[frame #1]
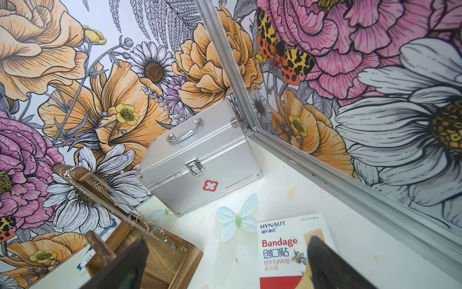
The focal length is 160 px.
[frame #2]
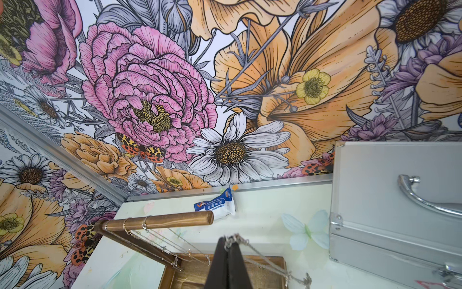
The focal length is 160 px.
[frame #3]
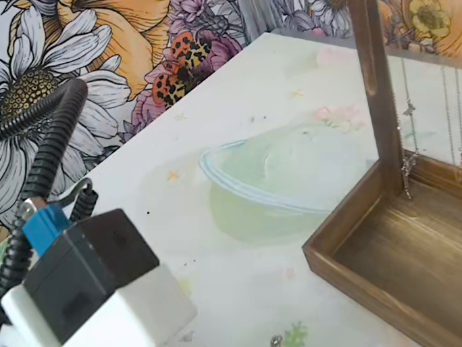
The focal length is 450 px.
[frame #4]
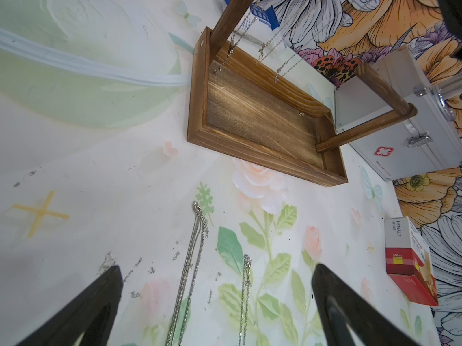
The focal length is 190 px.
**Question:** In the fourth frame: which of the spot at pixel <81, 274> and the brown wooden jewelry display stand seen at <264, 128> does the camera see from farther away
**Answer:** the brown wooden jewelry display stand seen at <264, 128>

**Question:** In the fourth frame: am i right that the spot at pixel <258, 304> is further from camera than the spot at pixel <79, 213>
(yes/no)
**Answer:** yes

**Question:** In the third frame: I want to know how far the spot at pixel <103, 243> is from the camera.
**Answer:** approximately 5.8 inches

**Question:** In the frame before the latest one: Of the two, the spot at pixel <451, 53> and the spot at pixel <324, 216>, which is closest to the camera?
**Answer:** the spot at pixel <324, 216>

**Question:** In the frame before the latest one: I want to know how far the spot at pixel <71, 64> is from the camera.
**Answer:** approximately 28.1 inches

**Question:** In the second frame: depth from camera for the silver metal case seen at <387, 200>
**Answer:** approximately 8.6 inches

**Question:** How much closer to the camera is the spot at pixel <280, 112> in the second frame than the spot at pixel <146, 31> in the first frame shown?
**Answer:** 2.9 inches

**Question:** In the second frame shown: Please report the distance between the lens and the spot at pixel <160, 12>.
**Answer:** approximately 10.8 inches

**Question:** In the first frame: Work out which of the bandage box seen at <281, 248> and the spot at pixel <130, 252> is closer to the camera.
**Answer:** the spot at pixel <130, 252>

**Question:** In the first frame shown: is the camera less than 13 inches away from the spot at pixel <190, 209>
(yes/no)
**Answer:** no

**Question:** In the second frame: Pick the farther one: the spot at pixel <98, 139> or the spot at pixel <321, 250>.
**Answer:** the spot at pixel <98, 139>

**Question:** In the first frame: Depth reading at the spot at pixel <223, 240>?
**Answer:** approximately 12.9 inches

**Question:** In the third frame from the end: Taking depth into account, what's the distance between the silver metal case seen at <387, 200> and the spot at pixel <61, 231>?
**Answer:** approximately 36.9 inches

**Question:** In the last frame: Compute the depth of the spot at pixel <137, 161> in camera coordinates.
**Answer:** approximately 7.4 inches

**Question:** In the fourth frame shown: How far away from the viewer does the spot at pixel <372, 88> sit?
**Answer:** approximately 9.4 inches

